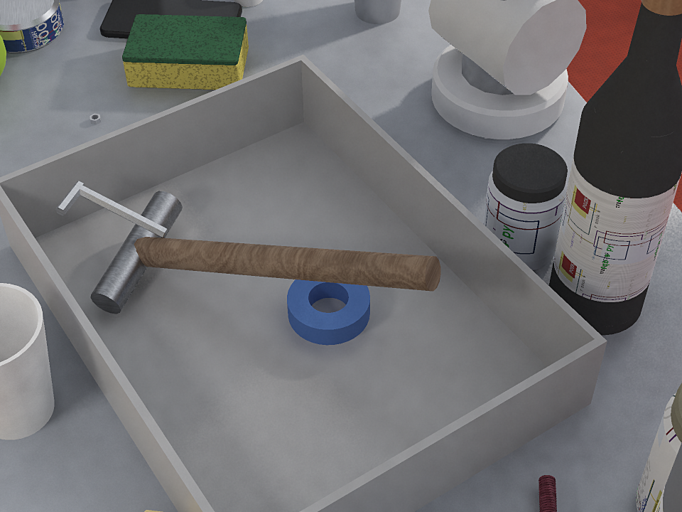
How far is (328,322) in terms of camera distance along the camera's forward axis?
85.6cm

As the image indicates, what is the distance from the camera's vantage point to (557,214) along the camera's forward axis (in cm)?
87.5

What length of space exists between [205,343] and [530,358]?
253 mm

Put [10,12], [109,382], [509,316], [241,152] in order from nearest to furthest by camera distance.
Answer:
[109,382], [509,316], [241,152], [10,12]

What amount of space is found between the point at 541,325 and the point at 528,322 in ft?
0.057

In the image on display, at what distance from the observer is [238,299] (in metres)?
0.898

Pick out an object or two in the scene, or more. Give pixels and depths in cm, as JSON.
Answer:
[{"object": "hammer", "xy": [251, 261], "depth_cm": 83.5}]

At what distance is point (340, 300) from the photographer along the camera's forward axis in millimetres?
896

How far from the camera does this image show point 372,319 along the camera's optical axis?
88.2 centimetres

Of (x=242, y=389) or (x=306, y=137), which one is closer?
(x=242, y=389)

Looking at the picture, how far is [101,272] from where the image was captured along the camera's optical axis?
0.920 m

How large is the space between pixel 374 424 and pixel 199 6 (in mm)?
555

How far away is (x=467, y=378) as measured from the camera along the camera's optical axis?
841mm

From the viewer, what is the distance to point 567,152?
1.019 meters

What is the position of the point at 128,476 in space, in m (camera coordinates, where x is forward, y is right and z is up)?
(0.789, -0.152, -0.157)

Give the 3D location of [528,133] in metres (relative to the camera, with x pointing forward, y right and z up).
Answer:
(1.027, 0.175, 0.114)

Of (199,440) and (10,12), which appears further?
(10,12)

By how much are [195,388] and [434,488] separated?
200 millimetres
